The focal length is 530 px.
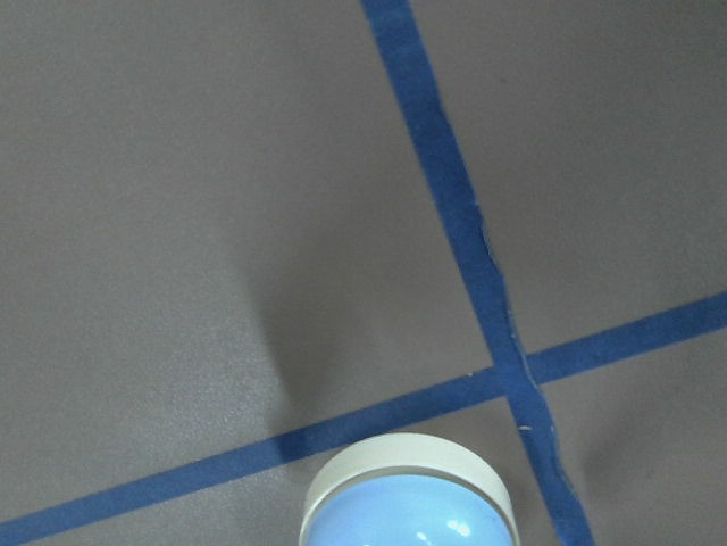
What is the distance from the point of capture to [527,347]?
0.502 ft

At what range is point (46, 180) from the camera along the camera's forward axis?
0.473ft

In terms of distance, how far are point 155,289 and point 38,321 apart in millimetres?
39

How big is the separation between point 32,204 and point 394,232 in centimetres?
10.1

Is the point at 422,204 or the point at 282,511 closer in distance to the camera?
the point at 422,204

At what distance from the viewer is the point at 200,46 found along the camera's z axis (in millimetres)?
131

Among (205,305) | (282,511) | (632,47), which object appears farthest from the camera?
(282,511)

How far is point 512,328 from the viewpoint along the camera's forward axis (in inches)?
5.92

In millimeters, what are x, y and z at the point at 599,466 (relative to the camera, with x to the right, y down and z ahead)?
(73, 60, 165)

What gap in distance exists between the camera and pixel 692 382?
15.4 centimetres

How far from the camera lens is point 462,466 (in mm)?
156

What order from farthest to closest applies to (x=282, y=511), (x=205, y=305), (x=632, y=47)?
(x=282, y=511) > (x=205, y=305) > (x=632, y=47)

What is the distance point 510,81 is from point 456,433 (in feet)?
0.34

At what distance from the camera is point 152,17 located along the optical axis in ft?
0.42

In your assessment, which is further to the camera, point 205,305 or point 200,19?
point 205,305

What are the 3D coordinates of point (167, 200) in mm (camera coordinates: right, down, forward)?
(-54, -21, 145)

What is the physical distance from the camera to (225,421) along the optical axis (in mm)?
166

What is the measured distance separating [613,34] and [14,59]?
0.15 m

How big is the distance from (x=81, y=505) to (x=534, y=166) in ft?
0.59

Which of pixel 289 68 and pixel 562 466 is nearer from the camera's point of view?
pixel 289 68

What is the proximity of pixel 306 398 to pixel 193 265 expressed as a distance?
0.171 feet

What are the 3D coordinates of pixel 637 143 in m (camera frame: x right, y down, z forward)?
(0.069, -0.033, 0.134)

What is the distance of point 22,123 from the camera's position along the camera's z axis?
0.14 m
